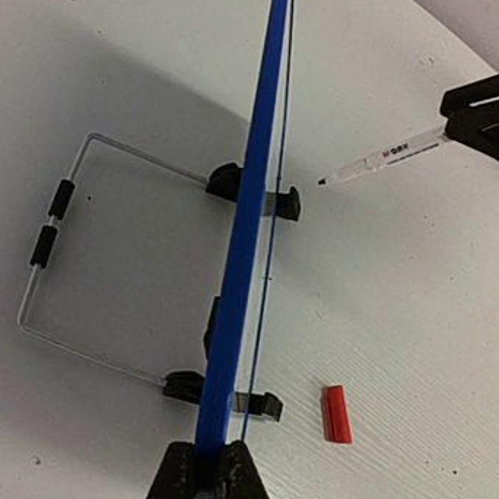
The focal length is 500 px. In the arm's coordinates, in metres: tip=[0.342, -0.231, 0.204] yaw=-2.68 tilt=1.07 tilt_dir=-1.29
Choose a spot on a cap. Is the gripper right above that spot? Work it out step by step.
Cap: at (336, 413)
Spot straight below the gripper: (105, 480)
Gap right in the image ≈ 0.151 m
Gap up in the image ≈ 0.047 m
Image right, in the arm's axes = (cos(yaw), sin(yaw)) = (cos(-2.68), sin(-2.68)) = (-0.895, -0.445)
Image up, in the arm's axes = (-sin(yaw), cos(yaw)) = (0.445, -0.895)
Move = gap right × image right + gap up × image up = 0.151 × (-0.895, -0.445) + 0.047 × (0.445, -0.895) = (-0.114, -0.109) m
Goal = tip + move = (0.342, -0.231) + (-0.114, -0.109) = (0.228, -0.340) m
Distance to move = √((-0.114)² + (-0.109)²) = 0.158 m
Lined up (within 0.02 m)? 0.158 ≥ 0.02, so no
